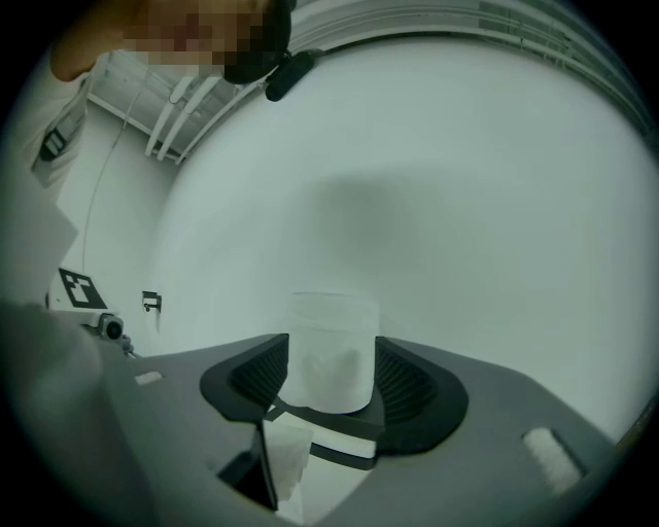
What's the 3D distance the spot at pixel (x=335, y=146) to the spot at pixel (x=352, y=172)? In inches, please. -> Roughly 3.8 in.
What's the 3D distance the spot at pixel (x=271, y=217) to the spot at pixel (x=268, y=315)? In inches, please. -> Roughly 7.7 in.
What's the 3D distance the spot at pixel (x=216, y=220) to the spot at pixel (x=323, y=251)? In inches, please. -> Roughly 16.0 in.
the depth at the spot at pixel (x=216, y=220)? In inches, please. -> Roughly 16.4 in.
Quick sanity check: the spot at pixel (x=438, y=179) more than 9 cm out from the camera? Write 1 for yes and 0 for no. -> 1
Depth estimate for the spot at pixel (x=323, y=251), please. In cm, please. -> Roughly 24.2 cm.
